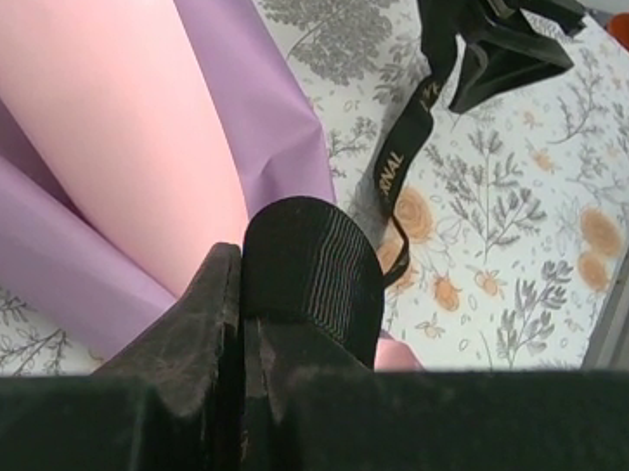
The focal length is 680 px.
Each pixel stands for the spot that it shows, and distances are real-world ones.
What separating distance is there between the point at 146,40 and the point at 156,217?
6.7 centimetres

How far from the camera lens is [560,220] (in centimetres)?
51.6

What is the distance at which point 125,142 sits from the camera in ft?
0.772

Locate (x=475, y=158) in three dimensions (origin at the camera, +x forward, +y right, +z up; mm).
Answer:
(499, 114, 56)

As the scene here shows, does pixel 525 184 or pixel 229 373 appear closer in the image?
pixel 229 373

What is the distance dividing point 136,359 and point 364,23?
0.458m

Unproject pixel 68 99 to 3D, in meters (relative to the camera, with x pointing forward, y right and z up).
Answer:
(0.225, -0.085, 0.047)

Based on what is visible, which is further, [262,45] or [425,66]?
[425,66]

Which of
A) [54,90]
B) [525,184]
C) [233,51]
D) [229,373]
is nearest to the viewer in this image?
[229,373]

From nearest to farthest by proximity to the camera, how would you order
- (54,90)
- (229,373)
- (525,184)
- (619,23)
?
(229,373)
(54,90)
(525,184)
(619,23)

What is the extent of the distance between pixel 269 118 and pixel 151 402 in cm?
29.9

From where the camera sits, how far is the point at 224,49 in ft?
1.030

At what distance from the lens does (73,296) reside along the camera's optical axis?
26.0 cm

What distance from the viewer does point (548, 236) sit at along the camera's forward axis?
502 millimetres

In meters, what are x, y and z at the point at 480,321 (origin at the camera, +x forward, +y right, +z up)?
(0.434, 0.100, -0.051)

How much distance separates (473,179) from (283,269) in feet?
1.302

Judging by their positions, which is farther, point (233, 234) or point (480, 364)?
point (480, 364)

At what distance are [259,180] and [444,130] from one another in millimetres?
207

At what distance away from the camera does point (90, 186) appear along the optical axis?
245 mm

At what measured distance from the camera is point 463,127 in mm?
509

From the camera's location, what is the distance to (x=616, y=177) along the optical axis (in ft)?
1.896

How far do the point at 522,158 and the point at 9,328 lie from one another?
387 millimetres

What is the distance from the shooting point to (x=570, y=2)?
0.382 metres
